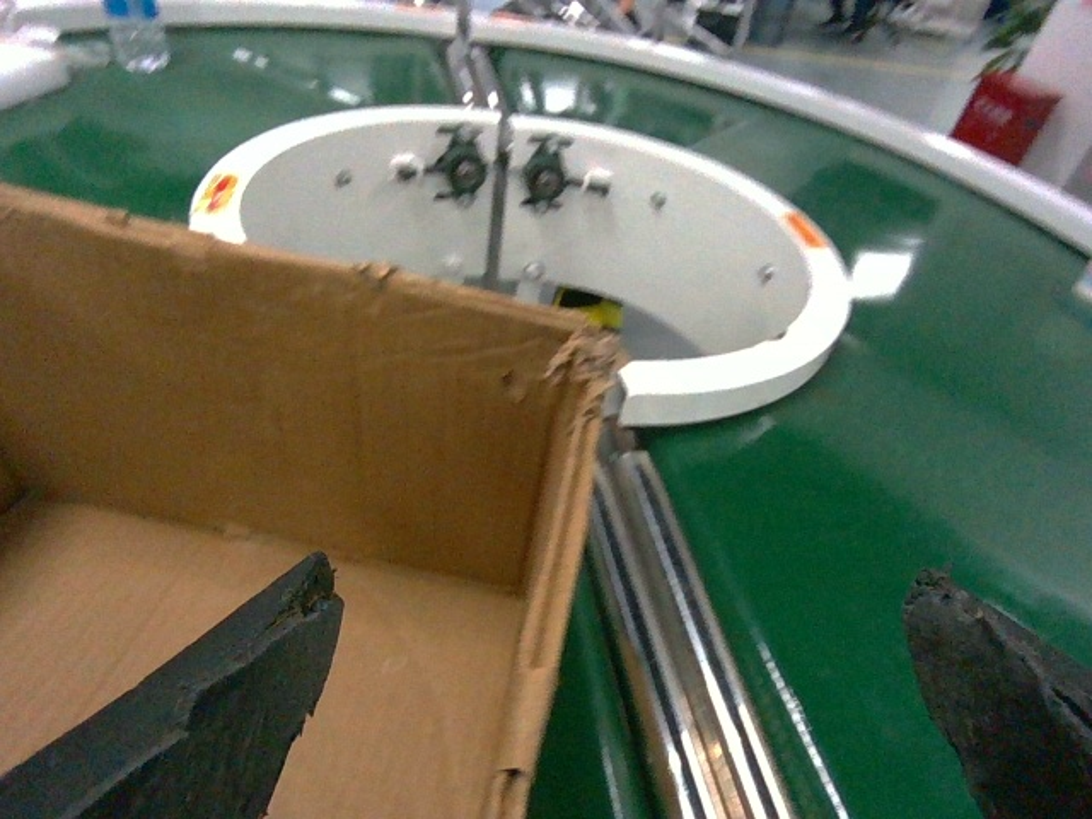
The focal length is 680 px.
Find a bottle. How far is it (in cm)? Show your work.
Pixel: (139, 31)
Endpoints: (111, 40), (163, 28)
Span in the image = √((163 − 111)² + (40 − 28)²) = 53 px
Real span ≈ 7.1 cm
Depth = focal length × real span / span in the image = 680 × 7.1 / 53 = 91.1 cm
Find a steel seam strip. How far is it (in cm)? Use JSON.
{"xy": [683, 649], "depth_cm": 39.7}
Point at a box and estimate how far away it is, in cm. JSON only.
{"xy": [258, 393], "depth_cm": 31.1}
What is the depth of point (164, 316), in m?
0.29
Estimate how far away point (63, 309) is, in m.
0.29
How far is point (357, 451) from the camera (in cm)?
32.7
